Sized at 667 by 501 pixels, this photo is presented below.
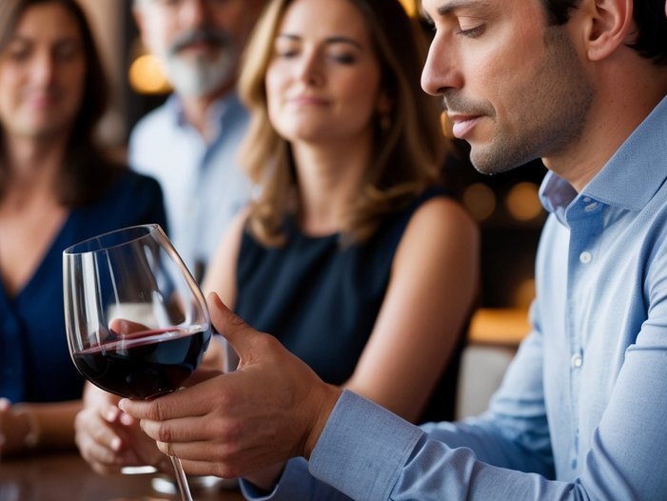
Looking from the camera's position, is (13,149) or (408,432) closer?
(408,432)

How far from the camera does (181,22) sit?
11.6 feet

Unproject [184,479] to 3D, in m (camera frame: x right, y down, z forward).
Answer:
(-0.15, 0.23, 1.14)

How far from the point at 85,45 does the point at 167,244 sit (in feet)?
5.11

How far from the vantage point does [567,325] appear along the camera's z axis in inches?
56.4

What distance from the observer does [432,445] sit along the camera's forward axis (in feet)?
3.84

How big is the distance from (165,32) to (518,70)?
2.38m

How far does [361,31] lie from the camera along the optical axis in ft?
6.87

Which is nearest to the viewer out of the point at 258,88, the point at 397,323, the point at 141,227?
the point at 141,227

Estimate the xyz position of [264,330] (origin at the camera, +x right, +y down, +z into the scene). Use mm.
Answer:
(-129, 147, 2116)

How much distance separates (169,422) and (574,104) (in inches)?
24.0

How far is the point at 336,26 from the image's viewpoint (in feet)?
6.87

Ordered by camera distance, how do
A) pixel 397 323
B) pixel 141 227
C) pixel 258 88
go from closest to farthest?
pixel 141 227, pixel 397 323, pixel 258 88

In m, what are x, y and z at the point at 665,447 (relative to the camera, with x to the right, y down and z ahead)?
(0.31, 0.19, 1.12)

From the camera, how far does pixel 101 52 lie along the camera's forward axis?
8.72ft

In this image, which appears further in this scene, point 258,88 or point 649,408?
point 258,88

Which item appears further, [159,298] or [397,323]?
[397,323]

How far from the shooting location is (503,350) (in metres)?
2.17

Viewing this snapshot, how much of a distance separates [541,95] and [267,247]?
0.91m

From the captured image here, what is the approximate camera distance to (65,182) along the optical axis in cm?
238

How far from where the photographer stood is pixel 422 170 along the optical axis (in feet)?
6.87

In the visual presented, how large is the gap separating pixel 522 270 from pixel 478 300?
329 cm

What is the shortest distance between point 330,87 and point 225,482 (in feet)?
2.76
